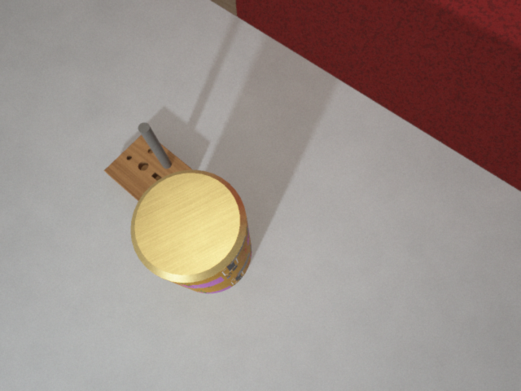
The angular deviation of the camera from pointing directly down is 19°.
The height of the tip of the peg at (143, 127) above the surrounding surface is 6.9 centimeters.
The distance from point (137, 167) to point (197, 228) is 14.5 centimeters.
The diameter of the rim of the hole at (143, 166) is 1.0 centimeters.
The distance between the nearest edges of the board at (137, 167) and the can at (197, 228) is 2.6 centimeters.
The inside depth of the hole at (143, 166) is 0.8 centimeters.
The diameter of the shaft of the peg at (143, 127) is 0.9 centimeters.
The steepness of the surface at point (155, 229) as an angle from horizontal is 0°.
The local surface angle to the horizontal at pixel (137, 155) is 0°.
